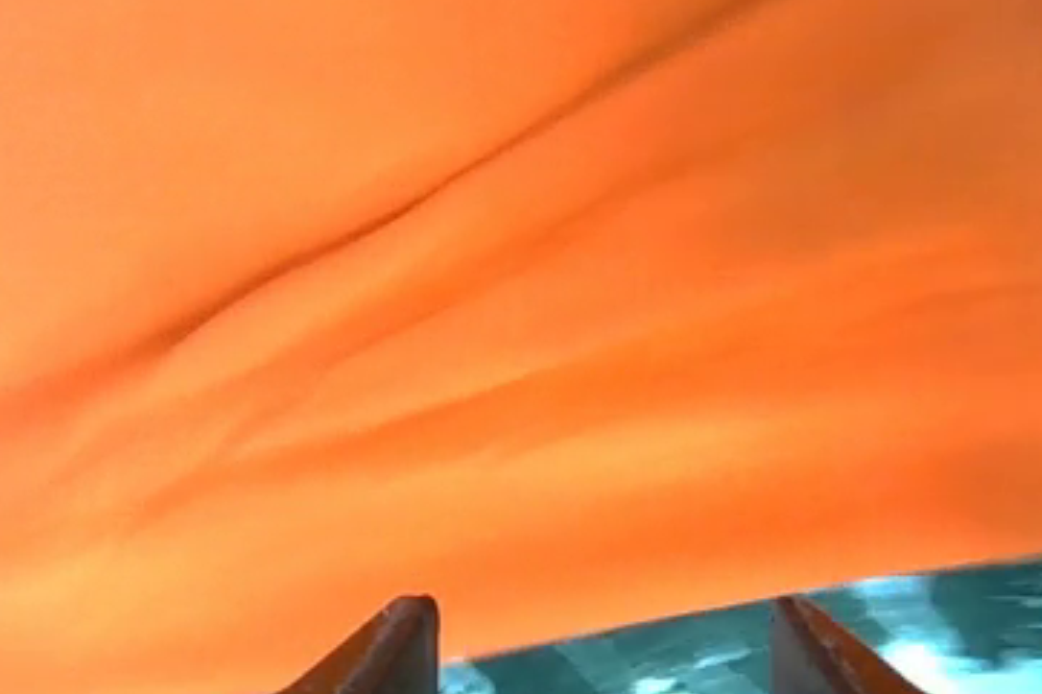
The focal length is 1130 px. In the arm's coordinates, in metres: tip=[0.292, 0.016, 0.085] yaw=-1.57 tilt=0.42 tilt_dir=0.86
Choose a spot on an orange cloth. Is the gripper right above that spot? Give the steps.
Orange cloth: pixel (260, 203)
Spot straight below the gripper: (730, 361)
Gap right in the picture ≈ -0.095 m
Gap up in the picture ≈ 0.020 m
Picture right, in the arm's axes = (cos(yaw), sin(yaw)) = (cos(-1.57), sin(-1.57)) = (0.001, -1.000)
Picture up, in the arm's axes = (-sin(yaw), cos(yaw)) = (1.000, 0.001)
Move = gap right × picture right + gap up × picture up = -0.095 × (0.001, -1.000) + 0.020 × (1.000, 0.001) = (0.020, 0.095) m
New position = tip + move = (0.292, 0.016) + (0.020, 0.095) = (0.312, 0.111) m
Length of the move = √(0.020² + 0.095²) = 0.097 m
Lined up (within 0.02 m)? 0.097 ≥ 0.02, so no
